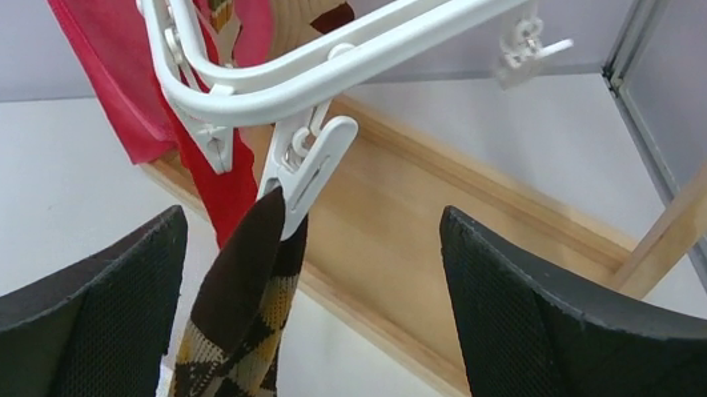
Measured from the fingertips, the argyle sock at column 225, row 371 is 0.08 metres away.
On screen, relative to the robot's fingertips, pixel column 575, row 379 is lower.
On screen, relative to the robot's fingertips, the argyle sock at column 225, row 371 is lower.
